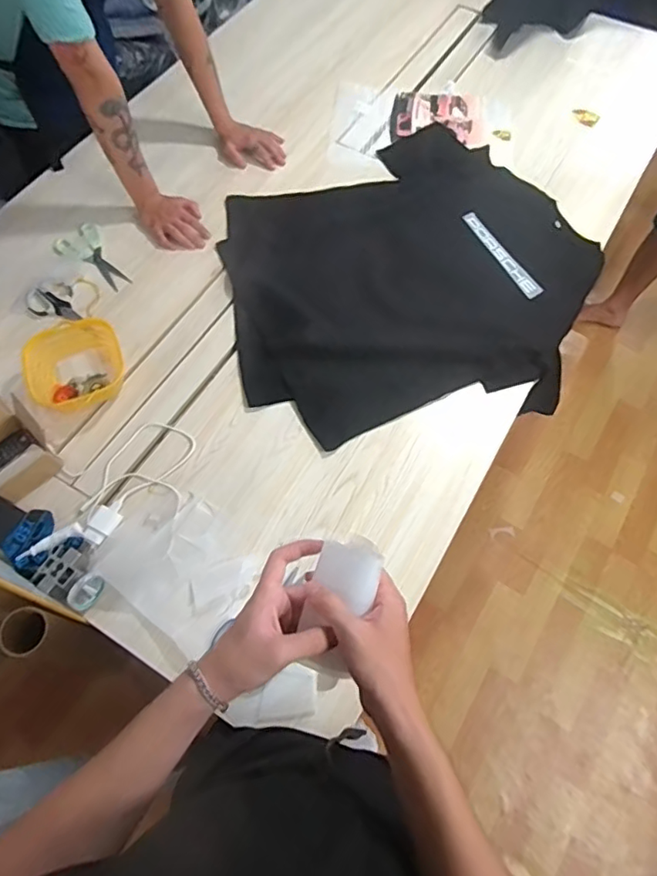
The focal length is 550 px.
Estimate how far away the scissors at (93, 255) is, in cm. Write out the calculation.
Opposite edges: (77, 229), (117, 291)
True size across the line of sight ≈ 15.1 cm
Apparent size = √((117 − 77)² + (291 − 229)²) = 74 px
Distance from the camera = focal length × true size ÷ apparent size = 550 × 15.1 ÷ 74 = 112.2 cm
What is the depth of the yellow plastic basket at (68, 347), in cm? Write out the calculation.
Opposite edges: (21, 365), (124, 365)
True size across the line of sight ≈ 18.5 cm
Apparent size = 124 − 21 = 103 px
Distance from the camera = focal length × true size ÷ apparent size = 550 × 18.5 ÷ 103 = 98.8 cm
